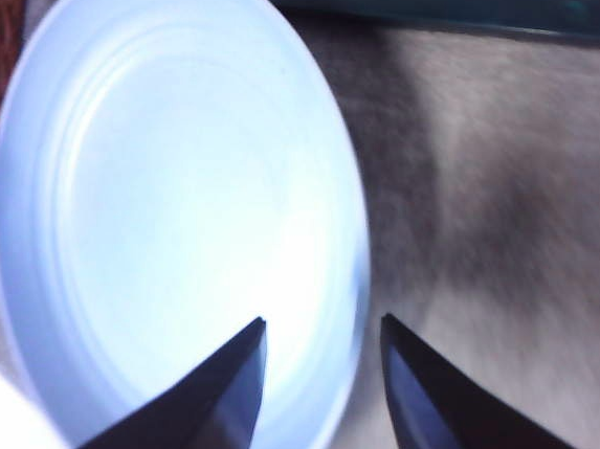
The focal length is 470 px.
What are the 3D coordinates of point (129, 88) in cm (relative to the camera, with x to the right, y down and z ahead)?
(-7.2, -5.7, 20.4)

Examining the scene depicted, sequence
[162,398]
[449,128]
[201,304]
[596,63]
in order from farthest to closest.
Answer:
[201,304] → [449,128] → [596,63] → [162,398]

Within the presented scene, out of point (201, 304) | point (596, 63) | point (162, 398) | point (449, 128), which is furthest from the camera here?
point (201, 304)

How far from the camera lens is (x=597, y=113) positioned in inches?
4.46

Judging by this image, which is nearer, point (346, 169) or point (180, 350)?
point (346, 169)

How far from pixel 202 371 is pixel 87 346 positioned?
152 mm

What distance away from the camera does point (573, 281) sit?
4.66 inches

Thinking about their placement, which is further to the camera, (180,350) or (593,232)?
(180,350)

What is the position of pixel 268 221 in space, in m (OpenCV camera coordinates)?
(-0.011, -0.001, 0.168)

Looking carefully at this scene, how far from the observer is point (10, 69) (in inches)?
9.95

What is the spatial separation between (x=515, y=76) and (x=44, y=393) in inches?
8.48

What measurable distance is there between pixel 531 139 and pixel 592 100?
0.64 inches

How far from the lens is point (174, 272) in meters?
0.196

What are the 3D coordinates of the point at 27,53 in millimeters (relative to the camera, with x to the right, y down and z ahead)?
(-115, -72, 206)

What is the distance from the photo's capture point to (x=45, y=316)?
0.223 meters

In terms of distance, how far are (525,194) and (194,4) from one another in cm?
12.7

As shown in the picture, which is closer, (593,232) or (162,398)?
(162,398)

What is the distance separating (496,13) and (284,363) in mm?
127

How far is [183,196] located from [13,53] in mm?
142

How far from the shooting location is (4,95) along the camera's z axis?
25.2 centimetres

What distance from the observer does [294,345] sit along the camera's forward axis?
6.49 inches

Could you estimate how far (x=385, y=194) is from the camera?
0.146m

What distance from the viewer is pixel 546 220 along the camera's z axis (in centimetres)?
12.1
